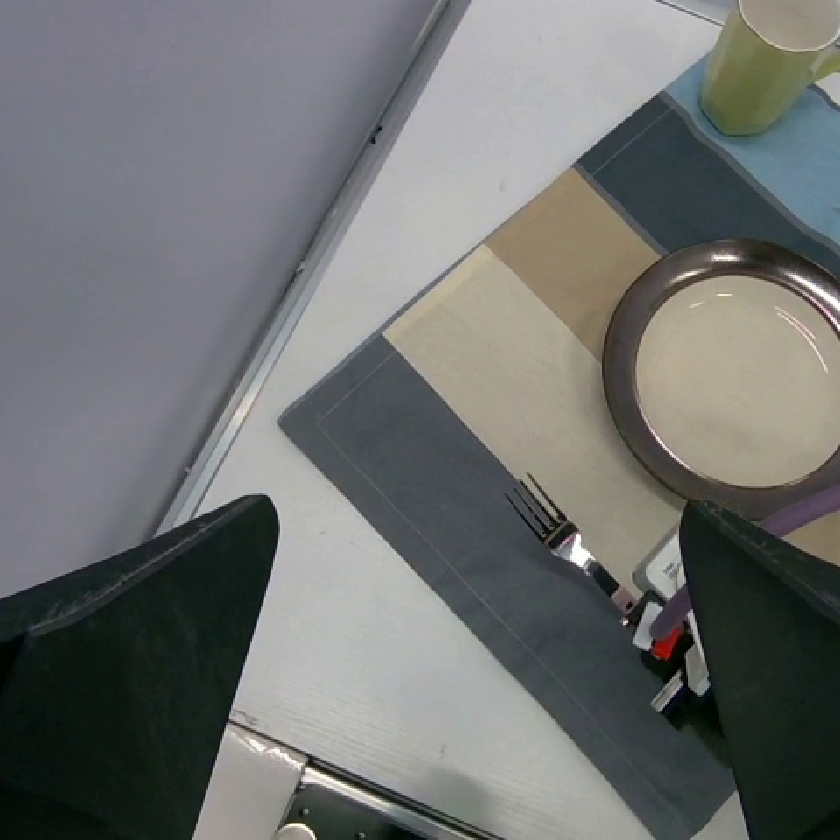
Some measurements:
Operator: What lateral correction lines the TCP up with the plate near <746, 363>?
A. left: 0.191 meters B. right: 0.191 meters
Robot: B.
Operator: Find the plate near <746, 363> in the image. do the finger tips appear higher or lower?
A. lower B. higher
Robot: A.
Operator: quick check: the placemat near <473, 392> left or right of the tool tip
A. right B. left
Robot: B.
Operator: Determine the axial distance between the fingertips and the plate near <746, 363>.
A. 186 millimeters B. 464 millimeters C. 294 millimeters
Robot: C.
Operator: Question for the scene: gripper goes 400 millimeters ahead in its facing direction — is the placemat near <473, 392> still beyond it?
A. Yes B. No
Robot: B.
